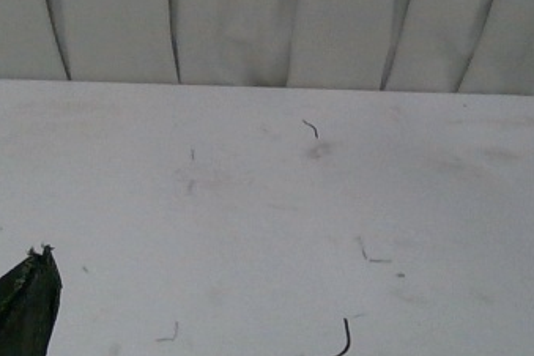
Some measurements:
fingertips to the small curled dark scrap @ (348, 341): 5.8cm to the right / 25.8cm down / 20.9cm forward
